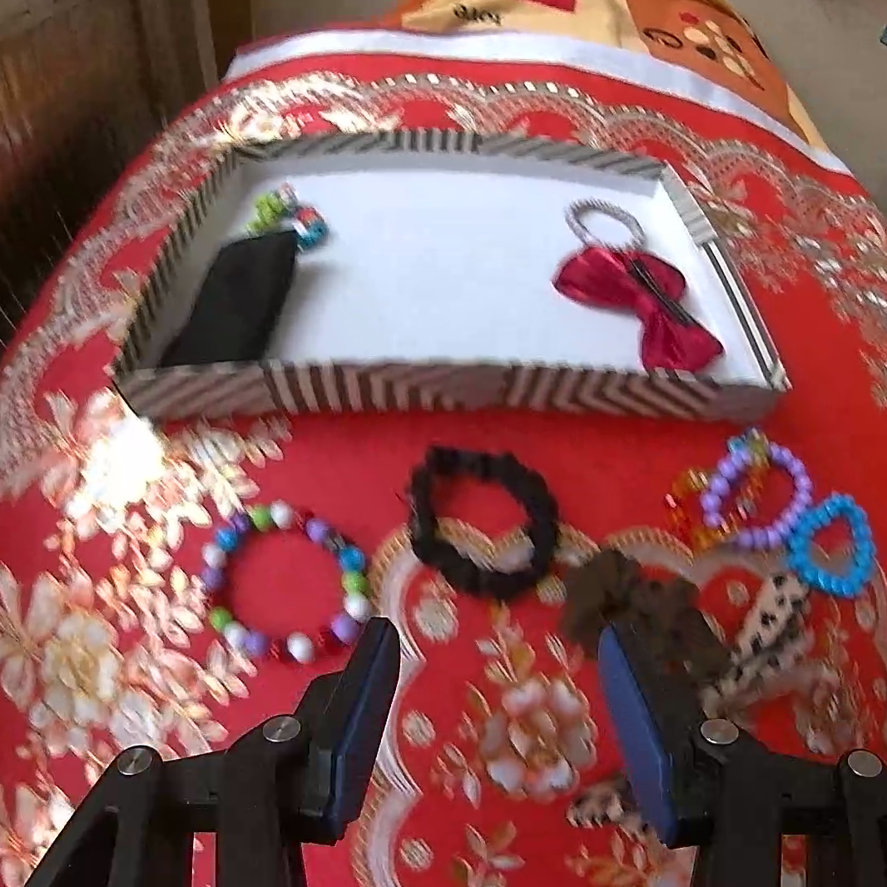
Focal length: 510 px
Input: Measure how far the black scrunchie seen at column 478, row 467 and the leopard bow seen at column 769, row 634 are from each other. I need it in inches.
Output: Straight line: 5.7 inches.
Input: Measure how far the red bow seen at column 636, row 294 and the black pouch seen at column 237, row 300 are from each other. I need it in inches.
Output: Straight line: 8.4 inches.
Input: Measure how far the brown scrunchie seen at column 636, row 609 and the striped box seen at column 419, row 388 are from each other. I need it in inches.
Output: Straight line: 5.0 inches.
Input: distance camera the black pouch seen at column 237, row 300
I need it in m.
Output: Around 0.211 meters.
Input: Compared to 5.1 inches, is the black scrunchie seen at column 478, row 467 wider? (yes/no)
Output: No
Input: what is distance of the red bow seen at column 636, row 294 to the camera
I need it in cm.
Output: About 26.8 centimeters from the camera.
